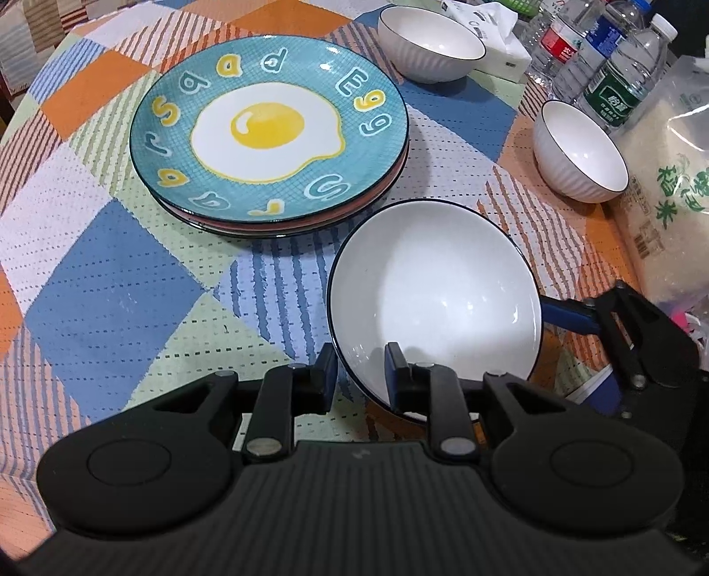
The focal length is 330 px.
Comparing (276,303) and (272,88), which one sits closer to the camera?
(276,303)

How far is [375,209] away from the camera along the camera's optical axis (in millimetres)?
233

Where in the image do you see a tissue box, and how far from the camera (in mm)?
(496, 44), 308 mm

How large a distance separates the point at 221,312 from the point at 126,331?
0.221ft

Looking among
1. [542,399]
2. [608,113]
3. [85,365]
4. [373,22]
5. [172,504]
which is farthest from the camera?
[373,22]

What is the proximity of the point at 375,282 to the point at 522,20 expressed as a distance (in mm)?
525

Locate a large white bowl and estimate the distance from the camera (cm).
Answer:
(432, 292), 18.7 cm

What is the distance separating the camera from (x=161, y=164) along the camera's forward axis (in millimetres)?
176

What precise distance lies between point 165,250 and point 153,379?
3.31 inches

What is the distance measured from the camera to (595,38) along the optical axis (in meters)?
0.243

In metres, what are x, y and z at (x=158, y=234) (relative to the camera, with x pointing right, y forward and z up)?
(-0.136, 0.195, 0.026)

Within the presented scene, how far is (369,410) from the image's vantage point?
0.597 ft

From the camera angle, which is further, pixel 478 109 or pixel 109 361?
pixel 478 109

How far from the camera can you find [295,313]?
0.196m

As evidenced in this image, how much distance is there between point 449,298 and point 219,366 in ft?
0.460

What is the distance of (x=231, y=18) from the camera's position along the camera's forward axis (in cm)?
30.7

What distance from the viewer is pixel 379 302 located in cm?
17.2

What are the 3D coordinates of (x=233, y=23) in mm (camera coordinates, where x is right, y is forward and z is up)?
(-156, 304, 312)

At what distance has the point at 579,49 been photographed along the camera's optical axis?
282mm
